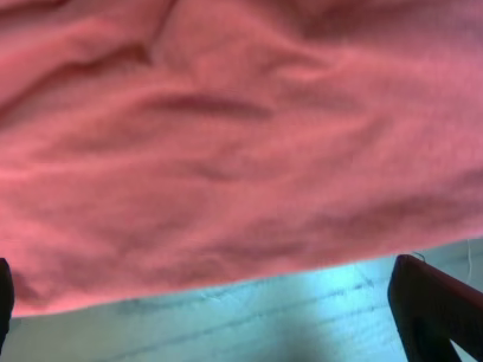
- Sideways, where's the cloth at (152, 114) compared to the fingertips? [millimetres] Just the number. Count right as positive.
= -23
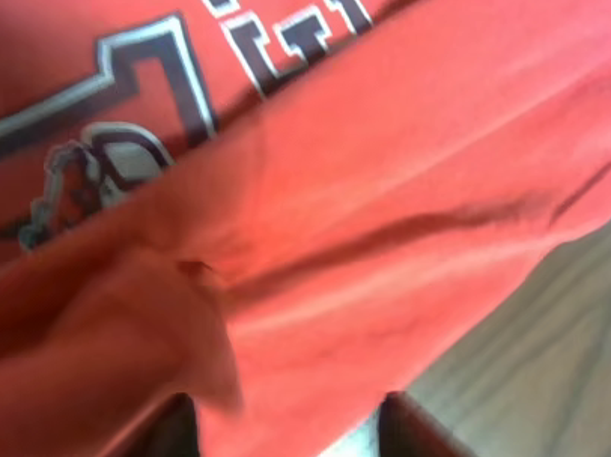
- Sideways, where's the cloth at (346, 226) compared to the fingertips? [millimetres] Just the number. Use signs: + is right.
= 22
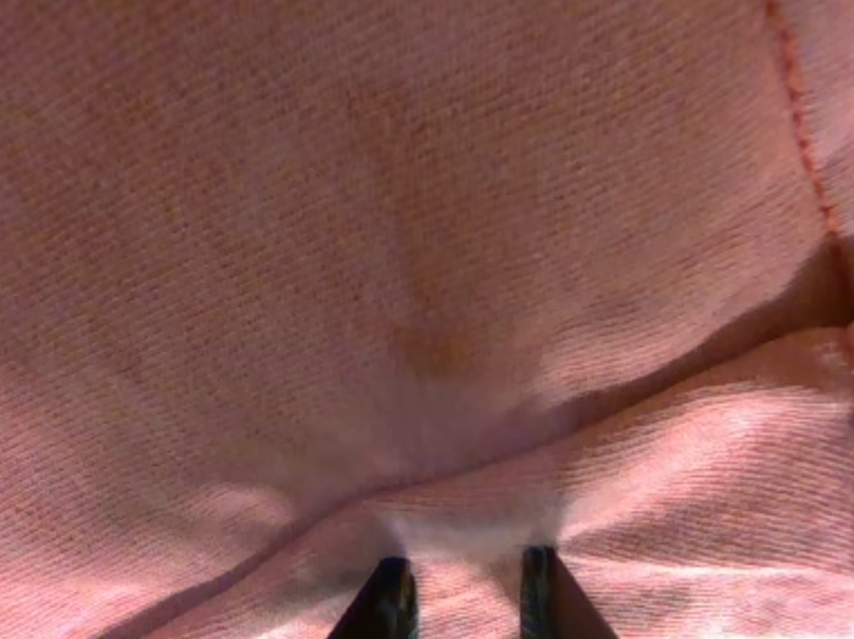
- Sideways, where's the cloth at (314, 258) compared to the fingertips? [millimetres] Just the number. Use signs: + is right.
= -14
